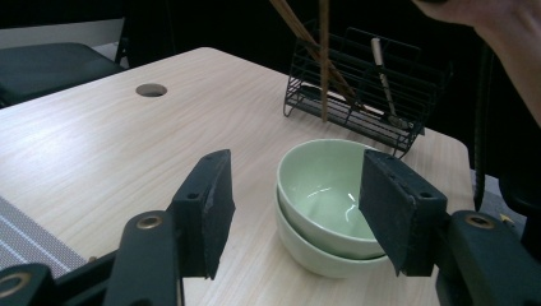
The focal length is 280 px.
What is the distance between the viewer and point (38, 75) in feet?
2.815

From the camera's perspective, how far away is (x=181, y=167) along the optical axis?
336 mm

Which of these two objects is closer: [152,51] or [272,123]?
[272,123]

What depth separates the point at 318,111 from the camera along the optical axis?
47.3 centimetres

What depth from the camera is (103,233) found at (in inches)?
9.94

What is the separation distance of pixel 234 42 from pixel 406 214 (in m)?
1.387

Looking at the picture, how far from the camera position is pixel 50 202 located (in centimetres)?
26.8

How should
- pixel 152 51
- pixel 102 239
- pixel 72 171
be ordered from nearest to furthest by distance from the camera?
1. pixel 102 239
2. pixel 72 171
3. pixel 152 51

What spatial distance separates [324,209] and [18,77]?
1024mm

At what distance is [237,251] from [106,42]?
5.350 feet

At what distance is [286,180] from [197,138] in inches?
7.11

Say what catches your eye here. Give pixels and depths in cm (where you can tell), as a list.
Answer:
- chopsticks [324,58]
- utensil [377,52]: 33.7 cm
- black wire rack [364,82]

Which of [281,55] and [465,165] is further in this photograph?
[281,55]

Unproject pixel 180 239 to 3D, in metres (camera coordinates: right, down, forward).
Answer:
(-0.023, 0.022, 0.069)

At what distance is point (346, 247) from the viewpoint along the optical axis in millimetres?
195

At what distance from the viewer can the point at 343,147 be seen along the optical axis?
28.1cm

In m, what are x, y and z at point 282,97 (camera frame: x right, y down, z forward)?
(0.022, -0.105, 0.525)

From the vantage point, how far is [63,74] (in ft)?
2.914
